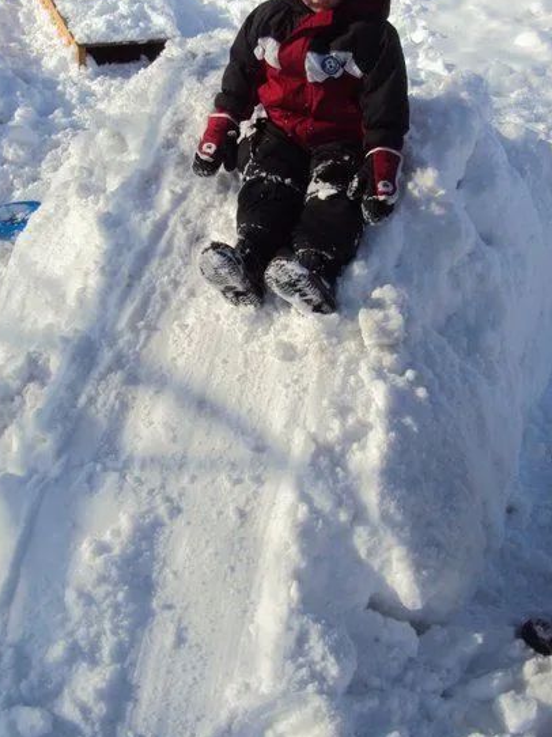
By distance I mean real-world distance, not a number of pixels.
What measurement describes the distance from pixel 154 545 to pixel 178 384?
56cm

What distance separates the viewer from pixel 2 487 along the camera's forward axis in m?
2.37

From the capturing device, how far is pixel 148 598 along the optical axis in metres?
2.20

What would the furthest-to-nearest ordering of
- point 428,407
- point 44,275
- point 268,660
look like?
point 44,275 > point 428,407 > point 268,660

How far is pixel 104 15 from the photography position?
5.87 meters

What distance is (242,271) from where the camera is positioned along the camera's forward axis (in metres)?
2.63

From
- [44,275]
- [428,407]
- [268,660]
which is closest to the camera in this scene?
[268,660]

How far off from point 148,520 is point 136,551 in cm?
9

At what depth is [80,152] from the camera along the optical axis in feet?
11.2

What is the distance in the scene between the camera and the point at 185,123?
3361 mm

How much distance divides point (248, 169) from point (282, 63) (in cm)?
38

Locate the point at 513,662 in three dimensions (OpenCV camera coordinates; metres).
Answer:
(0.66, 0.82, 2.36)

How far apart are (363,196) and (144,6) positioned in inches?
162

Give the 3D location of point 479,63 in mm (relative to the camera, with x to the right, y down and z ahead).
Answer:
(1426, -2142, 5790)

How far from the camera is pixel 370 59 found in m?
2.76

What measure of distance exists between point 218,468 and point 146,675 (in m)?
0.59

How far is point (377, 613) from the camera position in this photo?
2271 millimetres

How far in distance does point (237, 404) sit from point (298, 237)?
0.59m

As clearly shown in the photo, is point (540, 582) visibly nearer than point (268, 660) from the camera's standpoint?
No

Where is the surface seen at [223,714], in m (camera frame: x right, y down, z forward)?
(-0.13, 0.83, 2.04)

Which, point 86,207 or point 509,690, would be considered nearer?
point 509,690

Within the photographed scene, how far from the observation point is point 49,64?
5.70 meters
